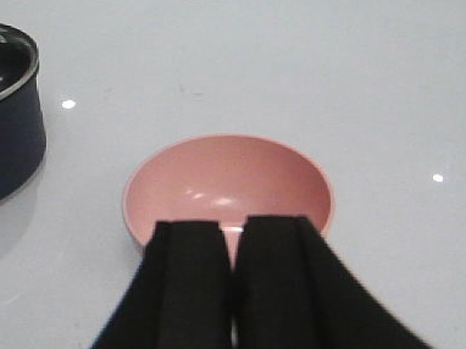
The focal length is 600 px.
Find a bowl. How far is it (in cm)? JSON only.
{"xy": [228, 179], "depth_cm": 44.0}
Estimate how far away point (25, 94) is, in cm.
44.7
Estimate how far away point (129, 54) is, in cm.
68.3
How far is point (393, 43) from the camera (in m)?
0.702
